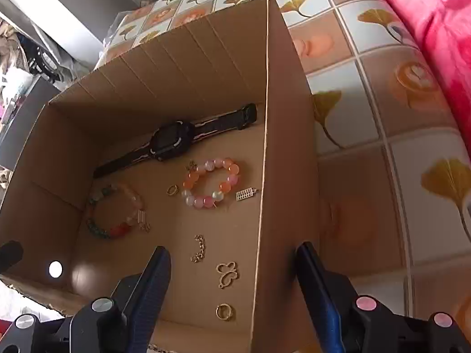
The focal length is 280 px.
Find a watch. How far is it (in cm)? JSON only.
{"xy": [174, 138], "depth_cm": 29.1}
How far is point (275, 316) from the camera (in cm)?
9.7
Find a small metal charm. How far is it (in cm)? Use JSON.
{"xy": [199, 256], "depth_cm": 22.8}
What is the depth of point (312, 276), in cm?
9.2
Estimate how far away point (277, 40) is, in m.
0.16
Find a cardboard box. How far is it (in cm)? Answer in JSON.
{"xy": [214, 64], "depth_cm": 23.6}
